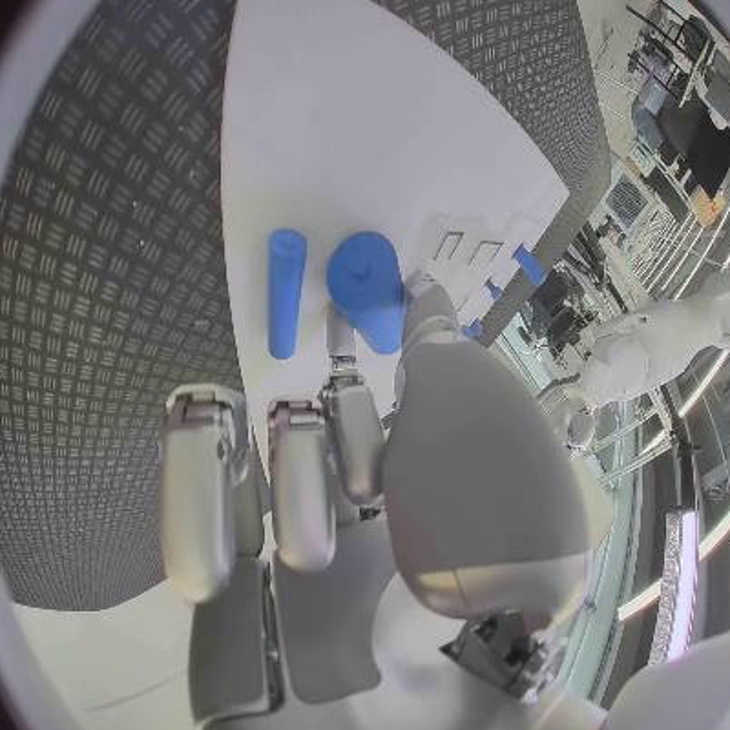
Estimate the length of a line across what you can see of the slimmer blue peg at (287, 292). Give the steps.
Actual span ≈ 4.8 cm
Edges: (287, 229), (287, 358)
Apparent span = 358 - 229 = 129 px
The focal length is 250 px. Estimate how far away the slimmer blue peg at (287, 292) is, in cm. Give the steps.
Depth = focal length × actual span / apparent span = 250 × 4.8 / 129 = 9.3 cm
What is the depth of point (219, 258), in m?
0.075
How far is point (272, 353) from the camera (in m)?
0.105
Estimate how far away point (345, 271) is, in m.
0.110
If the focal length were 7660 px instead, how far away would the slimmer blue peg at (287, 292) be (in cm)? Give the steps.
Depth = focal length × actual span / apparent span = 7660 × 4.8 / 129 = 285.0 cm
